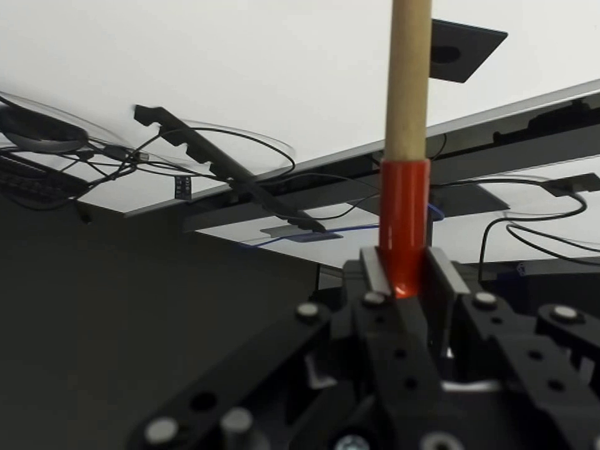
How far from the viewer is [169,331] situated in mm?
1264

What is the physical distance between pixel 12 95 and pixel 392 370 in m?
0.66

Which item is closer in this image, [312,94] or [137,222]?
[312,94]

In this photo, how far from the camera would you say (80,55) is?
0.49m

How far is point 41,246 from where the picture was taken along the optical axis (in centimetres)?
104.0

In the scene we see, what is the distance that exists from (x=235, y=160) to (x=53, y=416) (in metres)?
0.75

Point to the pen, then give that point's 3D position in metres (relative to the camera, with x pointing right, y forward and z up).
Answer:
(408, 140), at (0.038, 0.161, 0.030)

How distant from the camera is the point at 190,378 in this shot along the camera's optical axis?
1302mm

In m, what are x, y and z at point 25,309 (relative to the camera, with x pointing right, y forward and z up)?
(-0.590, 1.010, -0.182)

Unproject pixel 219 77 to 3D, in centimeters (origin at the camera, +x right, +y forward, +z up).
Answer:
(-8.7, 50.2, 16.0)

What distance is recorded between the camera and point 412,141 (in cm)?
16.1

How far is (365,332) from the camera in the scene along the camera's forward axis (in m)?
0.11

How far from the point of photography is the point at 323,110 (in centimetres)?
55.0

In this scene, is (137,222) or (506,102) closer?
(506,102)

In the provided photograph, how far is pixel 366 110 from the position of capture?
21.08 inches

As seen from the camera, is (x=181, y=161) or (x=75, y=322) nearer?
(x=181, y=161)

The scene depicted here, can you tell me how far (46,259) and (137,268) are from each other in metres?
0.22

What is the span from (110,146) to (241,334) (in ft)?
2.86
